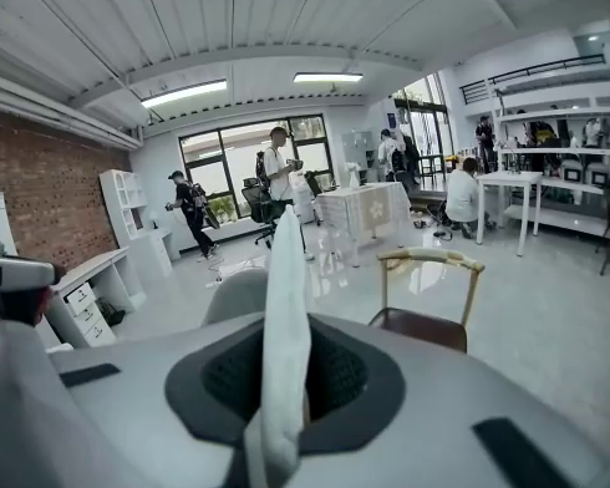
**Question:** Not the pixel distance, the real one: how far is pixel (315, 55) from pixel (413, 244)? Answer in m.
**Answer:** Around 2.8 m, point to point.

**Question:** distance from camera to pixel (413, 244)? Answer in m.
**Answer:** 2.1 m.

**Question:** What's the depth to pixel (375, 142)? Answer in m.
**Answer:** That's 4.1 m.

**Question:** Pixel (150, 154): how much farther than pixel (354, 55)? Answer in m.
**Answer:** 0.9 m farther.

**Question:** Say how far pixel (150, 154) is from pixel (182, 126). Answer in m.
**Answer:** Looks like 0.9 m.

